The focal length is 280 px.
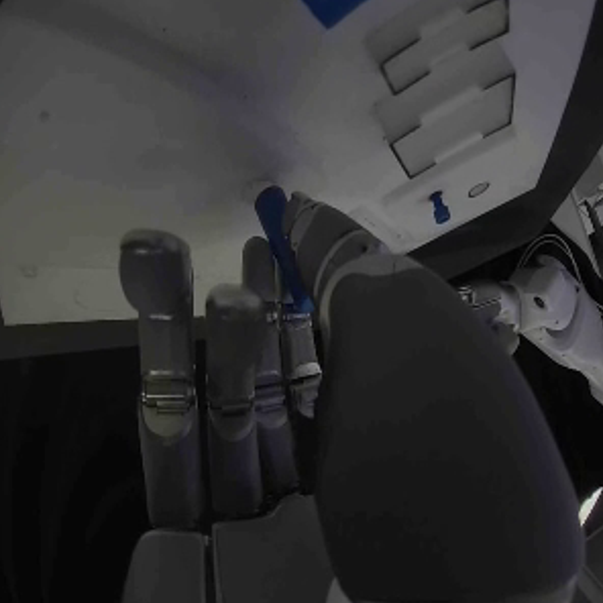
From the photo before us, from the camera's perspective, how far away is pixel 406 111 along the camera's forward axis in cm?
10.7

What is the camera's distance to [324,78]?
0.102 m

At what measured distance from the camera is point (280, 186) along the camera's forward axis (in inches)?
5.64

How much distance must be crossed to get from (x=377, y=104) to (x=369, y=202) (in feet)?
0.282

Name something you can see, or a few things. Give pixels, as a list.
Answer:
- white board (135, 86)

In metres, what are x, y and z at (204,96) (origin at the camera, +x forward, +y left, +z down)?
(0.088, 0.037, -0.059)

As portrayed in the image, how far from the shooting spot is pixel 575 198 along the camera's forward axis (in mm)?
938

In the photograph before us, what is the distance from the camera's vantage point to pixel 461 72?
0.288ft

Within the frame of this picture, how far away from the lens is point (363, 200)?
7.74 inches

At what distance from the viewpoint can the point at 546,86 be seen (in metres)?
0.105

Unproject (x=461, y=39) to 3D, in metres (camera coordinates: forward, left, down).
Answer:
(0.077, -0.057, -0.084)

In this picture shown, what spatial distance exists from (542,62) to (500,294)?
279 mm

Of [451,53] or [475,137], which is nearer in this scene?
[451,53]

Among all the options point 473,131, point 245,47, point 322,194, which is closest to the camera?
point 245,47

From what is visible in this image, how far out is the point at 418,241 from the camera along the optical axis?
31.4 centimetres

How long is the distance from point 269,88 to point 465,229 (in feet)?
1.043

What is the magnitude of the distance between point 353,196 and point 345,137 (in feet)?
0.182
